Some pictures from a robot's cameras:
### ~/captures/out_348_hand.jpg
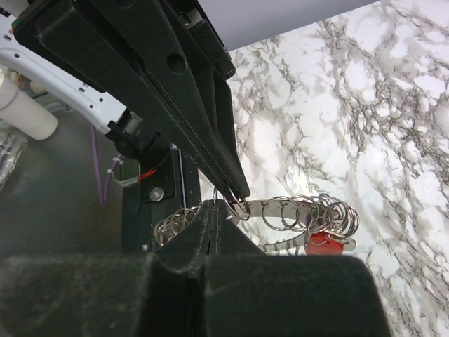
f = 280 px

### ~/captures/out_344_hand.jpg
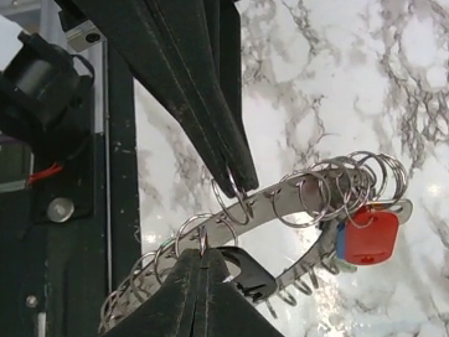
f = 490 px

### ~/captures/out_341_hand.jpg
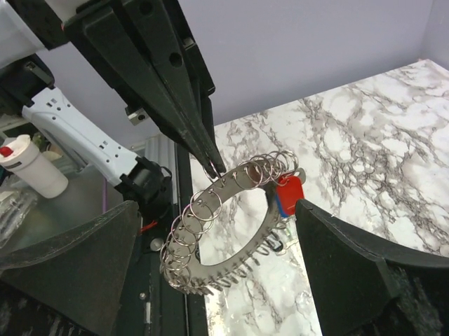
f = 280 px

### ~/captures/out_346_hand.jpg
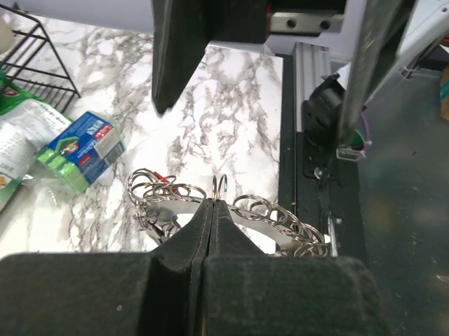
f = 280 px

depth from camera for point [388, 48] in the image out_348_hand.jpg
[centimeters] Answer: 55.6 centimetres
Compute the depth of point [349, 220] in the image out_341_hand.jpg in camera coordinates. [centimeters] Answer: 50.1 centimetres
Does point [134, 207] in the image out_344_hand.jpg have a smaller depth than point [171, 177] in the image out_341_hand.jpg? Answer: yes
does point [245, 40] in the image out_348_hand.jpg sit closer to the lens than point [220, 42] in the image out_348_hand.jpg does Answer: no
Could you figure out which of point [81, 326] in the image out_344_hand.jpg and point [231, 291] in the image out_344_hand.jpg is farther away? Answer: point [81, 326] in the image out_344_hand.jpg
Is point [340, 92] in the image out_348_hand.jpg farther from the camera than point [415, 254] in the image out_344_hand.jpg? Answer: yes
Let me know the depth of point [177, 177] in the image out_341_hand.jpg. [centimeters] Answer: 70.1 centimetres
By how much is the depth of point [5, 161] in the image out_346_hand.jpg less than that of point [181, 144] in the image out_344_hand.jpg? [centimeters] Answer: 16.1 centimetres
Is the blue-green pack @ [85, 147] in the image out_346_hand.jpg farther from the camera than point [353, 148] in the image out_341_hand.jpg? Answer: no
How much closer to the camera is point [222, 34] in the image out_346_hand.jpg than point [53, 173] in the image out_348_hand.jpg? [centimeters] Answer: 46.1 centimetres
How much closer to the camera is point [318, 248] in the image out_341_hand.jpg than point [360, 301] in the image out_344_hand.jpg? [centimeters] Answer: 33.3 centimetres
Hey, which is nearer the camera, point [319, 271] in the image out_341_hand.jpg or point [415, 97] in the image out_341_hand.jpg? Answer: point [319, 271] in the image out_341_hand.jpg
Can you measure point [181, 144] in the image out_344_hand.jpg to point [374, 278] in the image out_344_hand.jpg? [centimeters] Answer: 25.3 centimetres
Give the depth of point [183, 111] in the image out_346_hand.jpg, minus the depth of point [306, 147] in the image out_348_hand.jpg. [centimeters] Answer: 8.5 centimetres
